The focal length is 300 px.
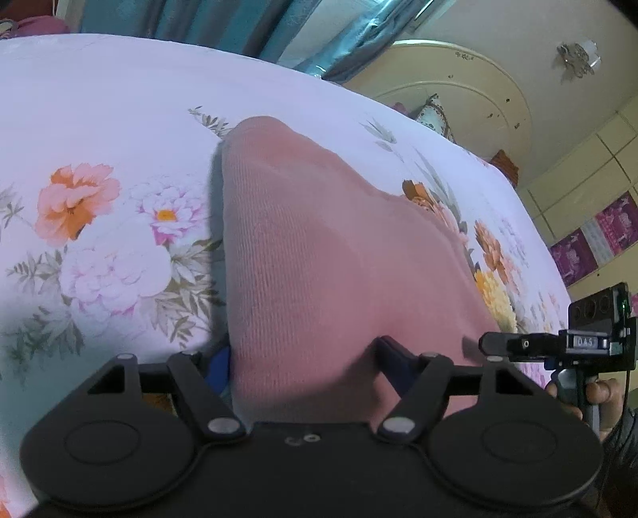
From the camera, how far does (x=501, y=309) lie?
0.338 meters

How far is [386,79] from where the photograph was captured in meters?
1.101

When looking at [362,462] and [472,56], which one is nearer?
[362,462]

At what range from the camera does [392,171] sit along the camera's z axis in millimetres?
329

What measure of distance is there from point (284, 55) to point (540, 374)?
4.193ft

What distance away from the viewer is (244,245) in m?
0.138

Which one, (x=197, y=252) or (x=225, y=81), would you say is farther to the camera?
(x=225, y=81)

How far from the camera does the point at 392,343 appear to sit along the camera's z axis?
133 millimetres

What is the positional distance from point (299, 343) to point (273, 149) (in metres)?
0.131

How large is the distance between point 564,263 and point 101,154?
2.680m

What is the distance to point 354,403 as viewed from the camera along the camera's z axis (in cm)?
13.0

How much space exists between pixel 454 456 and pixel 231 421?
50 mm

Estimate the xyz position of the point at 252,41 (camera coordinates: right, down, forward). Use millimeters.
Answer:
(-215, -837, 824)

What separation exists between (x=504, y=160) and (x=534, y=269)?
5.211ft

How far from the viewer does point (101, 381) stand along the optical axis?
70 mm

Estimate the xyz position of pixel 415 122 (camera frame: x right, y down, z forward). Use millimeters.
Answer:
(198, -283, 489)

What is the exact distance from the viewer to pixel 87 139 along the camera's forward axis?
146 mm

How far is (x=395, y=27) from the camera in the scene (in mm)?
831

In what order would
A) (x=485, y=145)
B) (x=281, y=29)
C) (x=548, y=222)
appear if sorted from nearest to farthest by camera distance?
(x=281, y=29) < (x=485, y=145) < (x=548, y=222)

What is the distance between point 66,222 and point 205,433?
0.503 feet

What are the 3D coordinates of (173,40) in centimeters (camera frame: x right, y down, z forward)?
(-50.3, -84.0, 74.4)

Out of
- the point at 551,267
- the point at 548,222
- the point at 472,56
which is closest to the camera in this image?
the point at 551,267

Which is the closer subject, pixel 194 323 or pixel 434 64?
pixel 194 323
